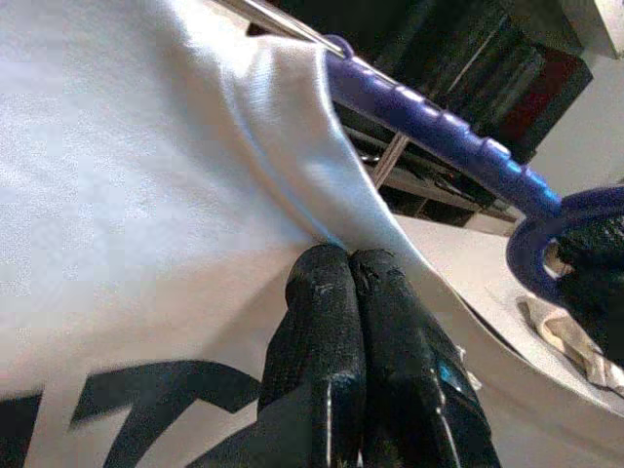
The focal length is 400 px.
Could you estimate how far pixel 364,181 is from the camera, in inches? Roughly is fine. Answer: 3 in
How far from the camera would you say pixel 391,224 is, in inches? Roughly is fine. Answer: 4 in
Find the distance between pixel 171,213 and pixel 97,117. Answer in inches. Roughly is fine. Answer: 1 in
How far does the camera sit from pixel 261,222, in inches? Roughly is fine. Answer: 4 in
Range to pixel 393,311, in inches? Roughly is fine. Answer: 3 in
